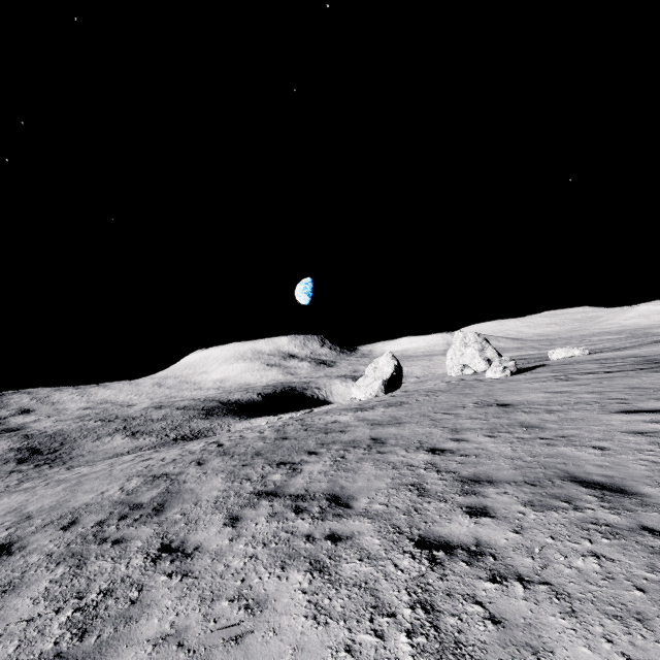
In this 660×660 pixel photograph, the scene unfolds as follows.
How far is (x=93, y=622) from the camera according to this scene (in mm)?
3834

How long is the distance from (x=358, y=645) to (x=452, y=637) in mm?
810

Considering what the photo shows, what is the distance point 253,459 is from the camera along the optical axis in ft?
34.3

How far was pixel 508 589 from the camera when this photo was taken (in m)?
3.20

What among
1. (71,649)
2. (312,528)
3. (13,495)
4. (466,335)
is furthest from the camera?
(466,335)

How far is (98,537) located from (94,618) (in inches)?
112

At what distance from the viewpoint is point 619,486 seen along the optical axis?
189 inches

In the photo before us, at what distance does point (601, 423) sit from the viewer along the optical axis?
7941 millimetres

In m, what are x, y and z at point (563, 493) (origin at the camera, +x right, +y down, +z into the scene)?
(3.43, 2.40, 4.85)

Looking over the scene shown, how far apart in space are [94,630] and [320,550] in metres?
2.65

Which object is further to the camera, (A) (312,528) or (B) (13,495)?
(B) (13,495)

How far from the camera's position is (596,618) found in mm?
2734

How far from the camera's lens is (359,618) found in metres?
3.20

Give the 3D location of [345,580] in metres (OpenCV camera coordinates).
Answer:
(0.18, 2.86, 3.78)

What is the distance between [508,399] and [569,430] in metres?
5.76

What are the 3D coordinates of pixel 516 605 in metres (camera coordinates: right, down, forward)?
(1.69, 2.50, 2.99)

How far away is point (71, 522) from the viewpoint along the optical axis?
7336 mm

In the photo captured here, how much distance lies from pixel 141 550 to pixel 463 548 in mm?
5007

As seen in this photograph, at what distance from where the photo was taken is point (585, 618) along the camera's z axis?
2.75 metres

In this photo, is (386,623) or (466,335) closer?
(386,623)

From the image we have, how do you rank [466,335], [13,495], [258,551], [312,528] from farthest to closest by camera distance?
[466,335] → [13,495] → [312,528] → [258,551]

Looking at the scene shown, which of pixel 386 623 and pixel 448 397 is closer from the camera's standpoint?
pixel 386 623

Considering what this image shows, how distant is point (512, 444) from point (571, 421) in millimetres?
2452
